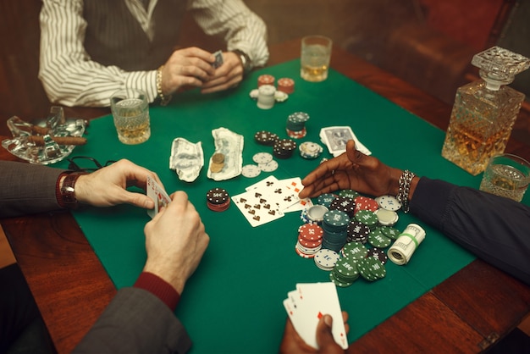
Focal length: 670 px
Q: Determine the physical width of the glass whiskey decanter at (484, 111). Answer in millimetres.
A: About 108 millimetres
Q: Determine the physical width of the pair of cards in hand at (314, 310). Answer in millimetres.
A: About 73 millimetres
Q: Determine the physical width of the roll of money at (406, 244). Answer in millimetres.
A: About 33 millimetres
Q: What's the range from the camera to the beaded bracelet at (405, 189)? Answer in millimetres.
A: About 1103 millimetres
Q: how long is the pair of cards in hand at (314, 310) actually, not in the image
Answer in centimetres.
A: About 11.0 centimetres
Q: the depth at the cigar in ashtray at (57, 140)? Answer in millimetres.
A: About 1184 millimetres
